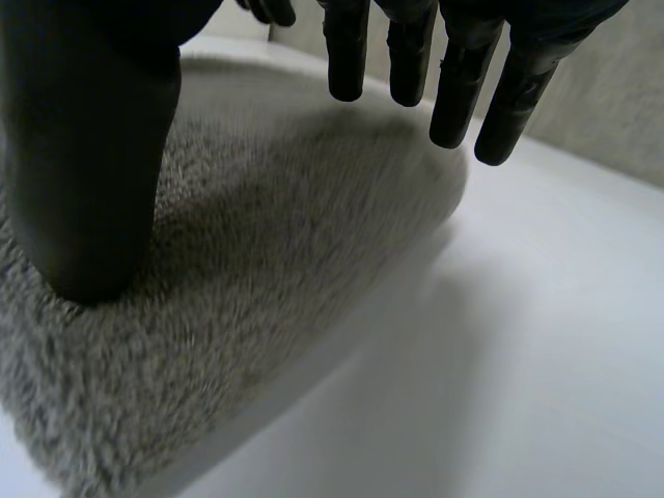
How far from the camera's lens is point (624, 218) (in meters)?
0.392

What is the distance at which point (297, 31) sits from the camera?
819mm

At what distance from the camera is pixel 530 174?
1.440ft

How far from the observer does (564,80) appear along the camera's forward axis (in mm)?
530

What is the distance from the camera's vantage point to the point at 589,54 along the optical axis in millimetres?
505

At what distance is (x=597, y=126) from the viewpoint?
0.519m

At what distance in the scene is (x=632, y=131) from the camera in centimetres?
49.7

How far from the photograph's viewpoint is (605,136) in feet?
1.692
